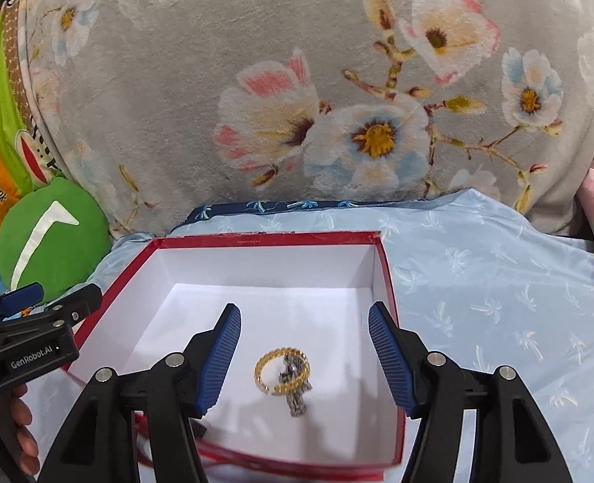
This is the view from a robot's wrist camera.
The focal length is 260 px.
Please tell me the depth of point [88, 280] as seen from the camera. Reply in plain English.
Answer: Somewhere near 44.6 cm.
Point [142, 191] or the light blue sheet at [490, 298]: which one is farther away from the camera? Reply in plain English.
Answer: It's point [142, 191].
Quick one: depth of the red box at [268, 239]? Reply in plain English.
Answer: It's about 32.2 cm away.
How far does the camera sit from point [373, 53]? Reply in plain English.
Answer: Roughly 27.9 cm.
